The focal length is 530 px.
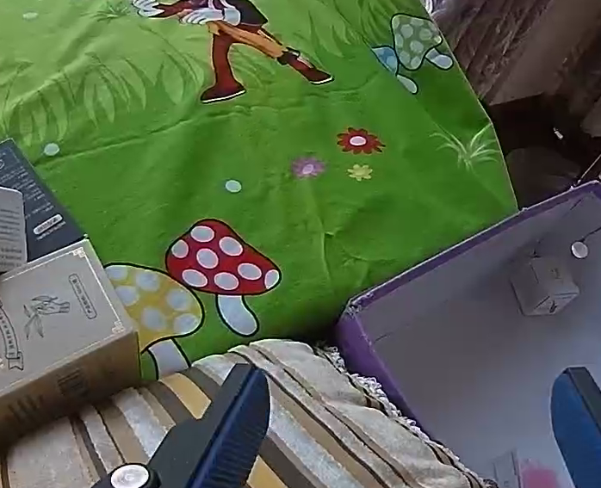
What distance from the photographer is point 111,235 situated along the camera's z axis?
0.941ft

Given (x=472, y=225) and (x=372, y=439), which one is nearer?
(x=372, y=439)

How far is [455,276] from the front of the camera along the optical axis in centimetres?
39.1

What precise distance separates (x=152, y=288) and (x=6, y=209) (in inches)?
3.62

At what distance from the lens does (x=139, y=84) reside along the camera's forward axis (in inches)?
14.30

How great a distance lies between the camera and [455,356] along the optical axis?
413 millimetres

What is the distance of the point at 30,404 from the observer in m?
0.185

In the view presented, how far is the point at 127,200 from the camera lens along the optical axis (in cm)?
30.2

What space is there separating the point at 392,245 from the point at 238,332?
0.117 m

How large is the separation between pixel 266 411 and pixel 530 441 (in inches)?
12.64

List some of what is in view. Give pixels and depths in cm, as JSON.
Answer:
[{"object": "cartoon-print green sheet", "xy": [116, 87], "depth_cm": 35.6}]

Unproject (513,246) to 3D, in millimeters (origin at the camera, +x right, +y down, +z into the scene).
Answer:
(184, 3, 434)

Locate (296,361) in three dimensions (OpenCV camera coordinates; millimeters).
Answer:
(-3, 54, 244)

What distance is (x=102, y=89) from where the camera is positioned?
35.2 centimetres

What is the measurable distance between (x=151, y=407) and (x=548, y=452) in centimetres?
30.2

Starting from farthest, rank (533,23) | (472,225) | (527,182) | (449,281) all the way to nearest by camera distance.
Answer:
1. (527,182)
2. (533,23)
3. (449,281)
4. (472,225)

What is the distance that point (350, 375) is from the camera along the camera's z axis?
0.878 feet

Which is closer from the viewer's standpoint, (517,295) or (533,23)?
(517,295)
